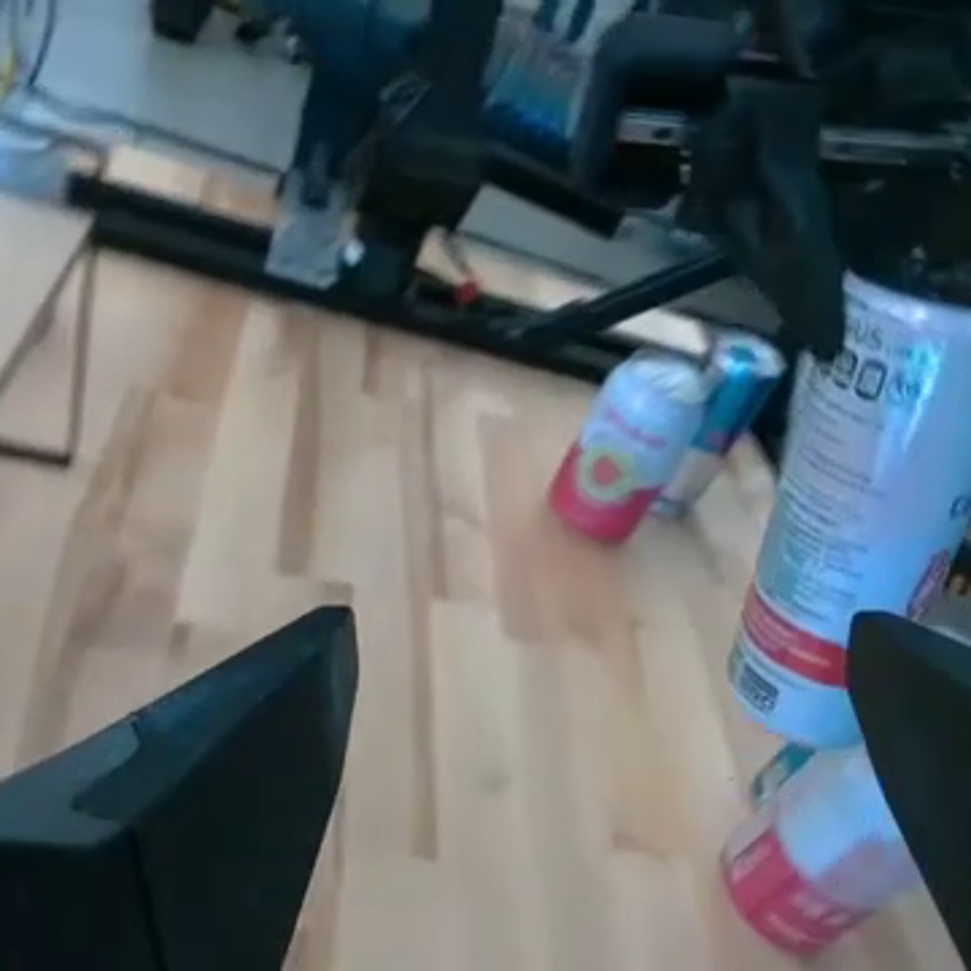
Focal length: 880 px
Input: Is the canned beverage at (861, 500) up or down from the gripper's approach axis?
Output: down
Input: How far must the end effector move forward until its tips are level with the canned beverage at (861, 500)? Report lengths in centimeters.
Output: 14.4 cm
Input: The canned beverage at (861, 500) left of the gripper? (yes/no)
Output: no
